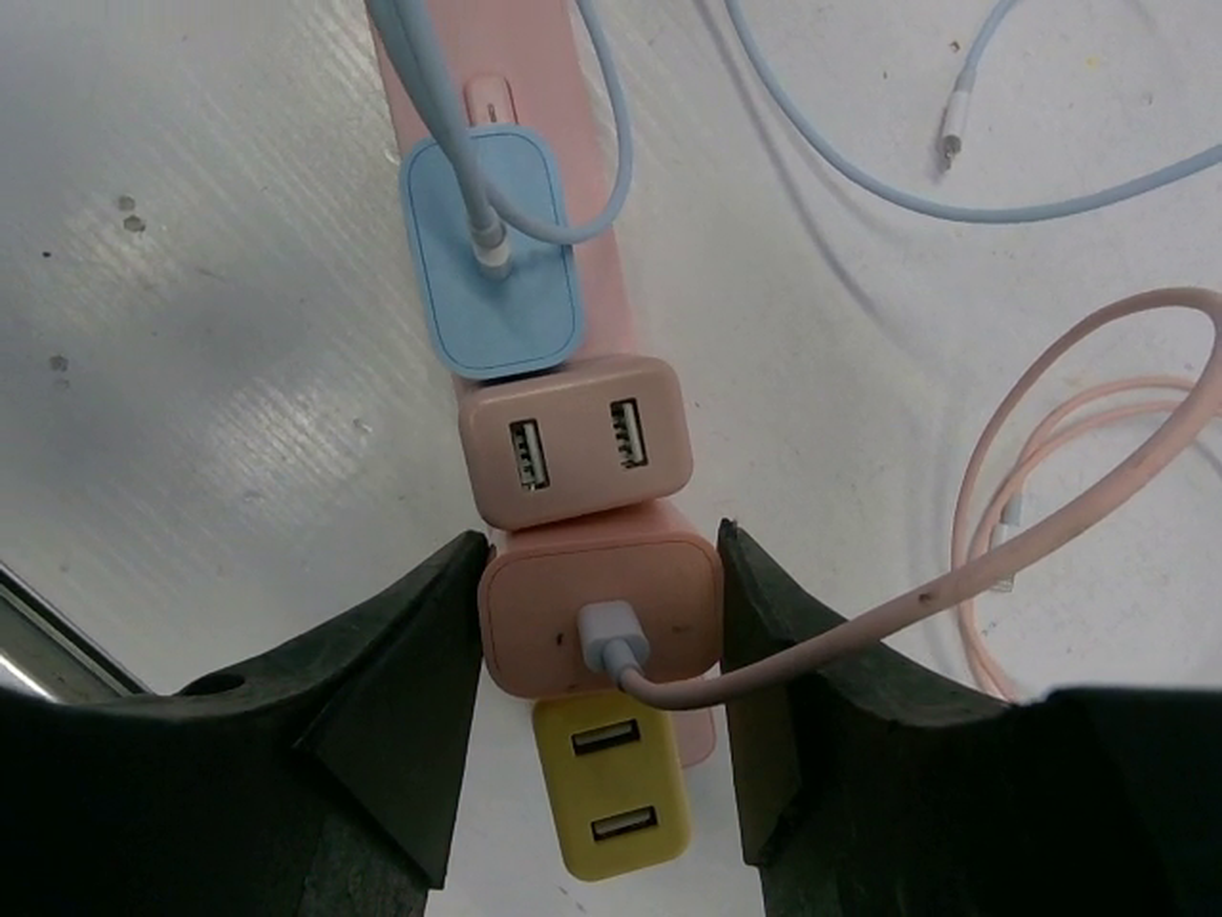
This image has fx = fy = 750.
### What would the coordinates of the blue charger be in the camera's reference frame (x right, y down, z forward), in centimetres?
[-1.8, -2.2, 12.6]

### Please state where the square yellow adapter is relative to the camera as three numbers (x, y, z) in centimetres, using axes x right, y down, z forward.
[-0.3, 5.4, 13.4]

### Where is the plug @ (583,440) located with respect to the camera? Answer as x, y, z in centimetres, with axes x right, y down, z forward.
[-0.7, -0.2, 12.6]

### Could you estimate the x, y, z coordinates of the pink power strip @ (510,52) relative to the camera? I'd like them in centimetres, and the axes are x right, y down, z forward.
[-2.5, -8.6, 15.9]

